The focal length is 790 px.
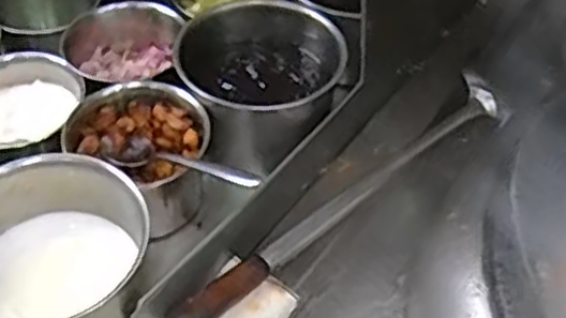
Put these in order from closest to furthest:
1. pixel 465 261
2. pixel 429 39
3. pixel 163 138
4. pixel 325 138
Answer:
pixel 465 261, pixel 163 138, pixel 325 138, pixel 429 39

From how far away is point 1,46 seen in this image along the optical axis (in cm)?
75.8

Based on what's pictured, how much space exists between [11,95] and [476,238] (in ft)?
1.444

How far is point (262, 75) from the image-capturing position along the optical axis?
0.776m

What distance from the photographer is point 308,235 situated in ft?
2.241

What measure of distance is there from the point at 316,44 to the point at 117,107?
7.92 inches

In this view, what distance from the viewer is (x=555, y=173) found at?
26.00 inches

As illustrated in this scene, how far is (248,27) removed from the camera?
0.763m

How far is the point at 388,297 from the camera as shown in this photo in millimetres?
717

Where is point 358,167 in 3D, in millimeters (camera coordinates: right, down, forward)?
(73, 8, 769)

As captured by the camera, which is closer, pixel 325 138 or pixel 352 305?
pixel 352 305

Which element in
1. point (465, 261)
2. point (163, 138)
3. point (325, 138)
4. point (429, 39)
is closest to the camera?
point (465, 261)

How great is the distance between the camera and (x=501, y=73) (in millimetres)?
890

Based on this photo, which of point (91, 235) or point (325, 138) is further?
point (325, 138)

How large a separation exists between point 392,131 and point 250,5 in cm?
19.7

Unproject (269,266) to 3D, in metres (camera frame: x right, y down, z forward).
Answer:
(-0.011, 0.088, 0.655)

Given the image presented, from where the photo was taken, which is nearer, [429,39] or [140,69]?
[140,69]

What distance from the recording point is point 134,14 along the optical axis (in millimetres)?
787

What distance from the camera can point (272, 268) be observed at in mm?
662

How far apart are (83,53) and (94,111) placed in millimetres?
121

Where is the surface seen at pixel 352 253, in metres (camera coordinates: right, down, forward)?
(0.064, 0.087, 0.739)

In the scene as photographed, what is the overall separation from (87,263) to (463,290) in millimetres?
306

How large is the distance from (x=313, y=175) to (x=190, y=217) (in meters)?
0.127
